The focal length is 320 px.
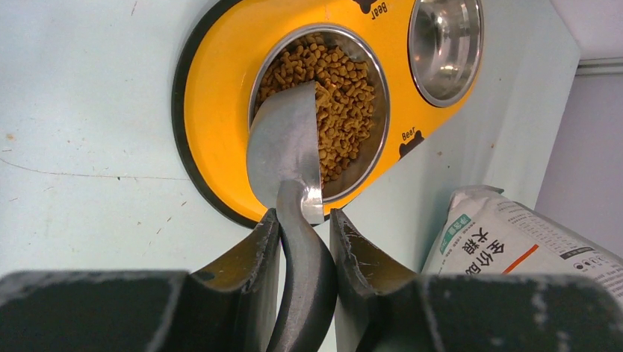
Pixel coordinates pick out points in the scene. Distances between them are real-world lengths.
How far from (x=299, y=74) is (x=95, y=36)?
132 mm

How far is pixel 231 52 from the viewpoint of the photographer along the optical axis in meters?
0.215

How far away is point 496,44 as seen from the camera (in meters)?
0.465

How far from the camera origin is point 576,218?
0.703 meters

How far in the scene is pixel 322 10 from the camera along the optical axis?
0.232m

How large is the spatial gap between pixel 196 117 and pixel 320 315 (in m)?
0.174

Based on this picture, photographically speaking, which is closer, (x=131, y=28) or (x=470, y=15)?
(x=131, y=28)

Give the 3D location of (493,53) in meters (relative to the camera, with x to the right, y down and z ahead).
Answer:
(0.267, -0.180, 0.467)

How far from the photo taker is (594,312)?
31mm

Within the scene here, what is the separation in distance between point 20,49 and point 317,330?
21.6 centimetres

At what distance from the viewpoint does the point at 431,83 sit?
0.361 meters

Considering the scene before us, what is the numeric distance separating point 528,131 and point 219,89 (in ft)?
1.975

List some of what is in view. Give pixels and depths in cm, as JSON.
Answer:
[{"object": "grey metal scoop", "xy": [285, 149], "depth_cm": 16.1}, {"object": "yellow double feeder", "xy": [217, 109], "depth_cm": 21.8}]

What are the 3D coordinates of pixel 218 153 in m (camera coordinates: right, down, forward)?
(-0.066, -0.016, 0.230)

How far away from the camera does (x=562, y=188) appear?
2.399ft

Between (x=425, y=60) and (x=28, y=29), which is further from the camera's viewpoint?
(x=425, y=60)

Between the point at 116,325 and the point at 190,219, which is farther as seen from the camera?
the point at 190,219

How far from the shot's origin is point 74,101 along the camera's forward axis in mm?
195
